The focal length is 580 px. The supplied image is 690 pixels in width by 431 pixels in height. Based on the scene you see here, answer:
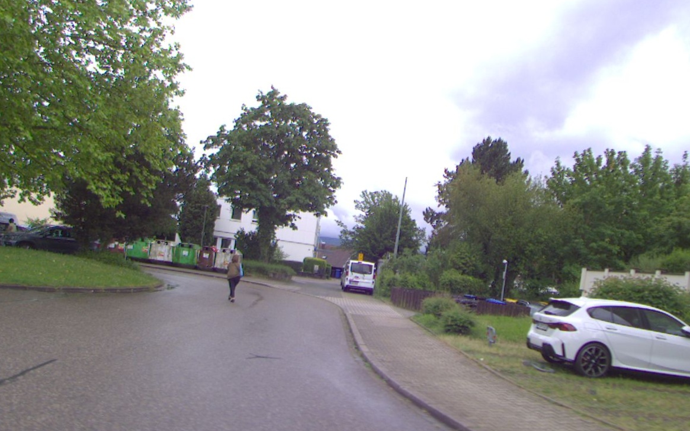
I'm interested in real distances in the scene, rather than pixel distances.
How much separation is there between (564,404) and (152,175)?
2110cm

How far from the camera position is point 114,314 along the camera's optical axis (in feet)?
41.0

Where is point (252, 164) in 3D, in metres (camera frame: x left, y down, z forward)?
(6.03, -3.15, 38.89)

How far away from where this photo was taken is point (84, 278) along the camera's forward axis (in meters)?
17.6

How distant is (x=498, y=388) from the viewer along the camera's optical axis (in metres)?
8.73

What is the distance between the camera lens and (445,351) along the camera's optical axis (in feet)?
41.5

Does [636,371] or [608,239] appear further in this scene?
[608,239]

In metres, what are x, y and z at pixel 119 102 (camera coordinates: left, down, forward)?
(7.89, -3.77, 21.11)

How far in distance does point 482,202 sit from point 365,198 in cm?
4082

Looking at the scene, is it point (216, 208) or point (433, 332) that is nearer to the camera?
point (433, 332)

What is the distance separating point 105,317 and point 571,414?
30.1ft

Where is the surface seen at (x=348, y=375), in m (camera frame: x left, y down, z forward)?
(-0.06, 2.37, 8.80)

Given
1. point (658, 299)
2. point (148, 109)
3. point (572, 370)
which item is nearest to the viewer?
point (572, 370)

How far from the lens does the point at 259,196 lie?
126 feet

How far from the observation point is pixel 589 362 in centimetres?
1060

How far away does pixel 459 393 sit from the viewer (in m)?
8.10

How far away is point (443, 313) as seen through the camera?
56.2 ft

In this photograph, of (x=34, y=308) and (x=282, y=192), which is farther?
(x=282, y=192)

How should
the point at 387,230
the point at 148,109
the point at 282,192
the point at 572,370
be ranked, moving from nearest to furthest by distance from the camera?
the point at 572,370, the point at 148,109, the point at 282,192, the point at 387,230

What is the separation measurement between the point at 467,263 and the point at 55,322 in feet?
101

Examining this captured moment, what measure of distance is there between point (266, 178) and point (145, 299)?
22396 millimetres

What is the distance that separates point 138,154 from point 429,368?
18.8 meters

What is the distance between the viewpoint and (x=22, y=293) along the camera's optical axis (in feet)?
48.0
